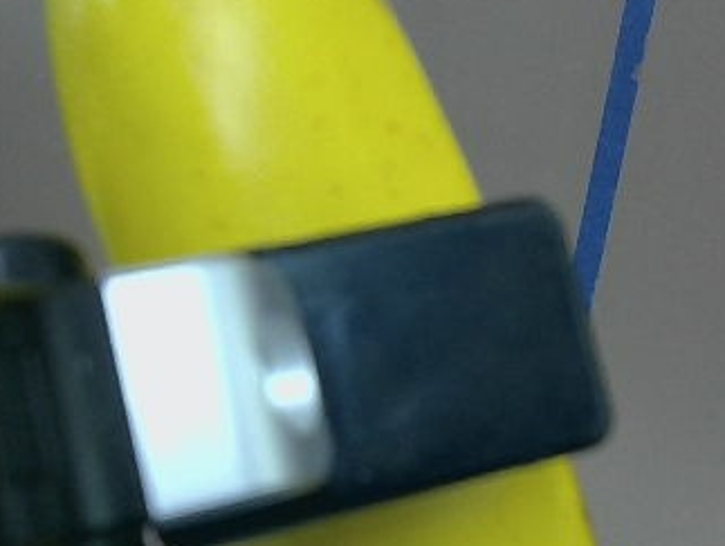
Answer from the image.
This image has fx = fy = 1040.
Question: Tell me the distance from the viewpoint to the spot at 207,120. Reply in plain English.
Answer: About 99 mm from the camera.

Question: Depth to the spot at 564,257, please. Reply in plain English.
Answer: Roughly 90 mm from the viewpoint.

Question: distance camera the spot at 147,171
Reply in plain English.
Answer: The spot at 147,171 sits about 103 mm away.

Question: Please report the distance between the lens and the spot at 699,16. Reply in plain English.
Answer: It's 345 mm away.

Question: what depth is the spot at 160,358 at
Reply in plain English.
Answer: 82 mm from the camera.

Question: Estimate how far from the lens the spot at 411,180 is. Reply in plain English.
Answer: Close to 102 mm.

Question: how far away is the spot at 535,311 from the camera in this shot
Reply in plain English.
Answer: The depth is 88 mm.

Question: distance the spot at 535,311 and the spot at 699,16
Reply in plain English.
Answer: Best guess: 288 mm.

